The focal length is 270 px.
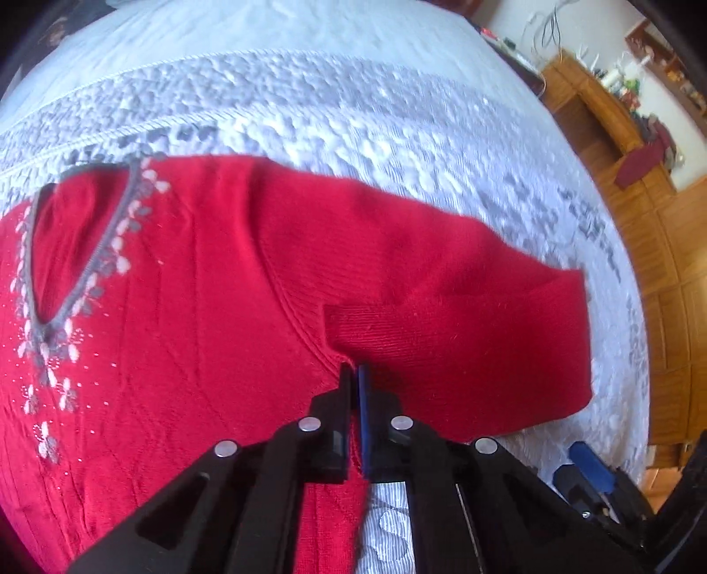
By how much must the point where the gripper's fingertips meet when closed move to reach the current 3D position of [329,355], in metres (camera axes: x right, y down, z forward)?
(-0.011, -0.006, 0.007)

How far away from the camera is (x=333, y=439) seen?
2.96 inches

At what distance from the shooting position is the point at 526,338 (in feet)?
0.520

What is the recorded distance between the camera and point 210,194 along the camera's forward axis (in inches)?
6.05

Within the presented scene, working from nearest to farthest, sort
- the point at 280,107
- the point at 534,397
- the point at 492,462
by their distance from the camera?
1. the point at 492,462
2. the point at 534,397
3. the point at 280,107

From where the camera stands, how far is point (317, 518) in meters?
0.109

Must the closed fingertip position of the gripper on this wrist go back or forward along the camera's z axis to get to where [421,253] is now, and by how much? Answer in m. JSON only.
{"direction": "forward", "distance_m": 0.037}

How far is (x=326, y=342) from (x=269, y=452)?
0.253 feet

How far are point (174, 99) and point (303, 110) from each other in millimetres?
150

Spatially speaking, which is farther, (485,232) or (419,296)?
(485,232)

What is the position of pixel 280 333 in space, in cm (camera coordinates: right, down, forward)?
(-3.7, 1.7, 13.7)

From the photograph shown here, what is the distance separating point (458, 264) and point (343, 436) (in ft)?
0.434

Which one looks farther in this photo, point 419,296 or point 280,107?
point 280,107

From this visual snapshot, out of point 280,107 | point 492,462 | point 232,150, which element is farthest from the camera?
point 280,107

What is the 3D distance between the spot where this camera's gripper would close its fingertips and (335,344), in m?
0.017

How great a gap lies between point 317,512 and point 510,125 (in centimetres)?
48.4

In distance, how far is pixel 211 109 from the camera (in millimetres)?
184

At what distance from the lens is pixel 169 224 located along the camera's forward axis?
142 mm

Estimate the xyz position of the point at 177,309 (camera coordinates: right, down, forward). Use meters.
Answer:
(-0.098, 0.005, 0.129)

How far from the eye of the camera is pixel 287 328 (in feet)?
0.456

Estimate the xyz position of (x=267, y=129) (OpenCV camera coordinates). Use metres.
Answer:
(-0.072, -0.145, 0.187)

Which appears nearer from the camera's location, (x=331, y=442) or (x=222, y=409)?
(x=331, y=442)

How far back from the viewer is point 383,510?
12.0 centimetres

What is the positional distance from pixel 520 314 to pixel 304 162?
19.3cm

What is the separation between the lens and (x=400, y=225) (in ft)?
0.568

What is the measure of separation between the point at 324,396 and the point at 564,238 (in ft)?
1.001

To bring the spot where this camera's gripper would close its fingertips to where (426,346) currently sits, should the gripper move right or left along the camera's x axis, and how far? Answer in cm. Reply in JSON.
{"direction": "right", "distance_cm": 4.0}
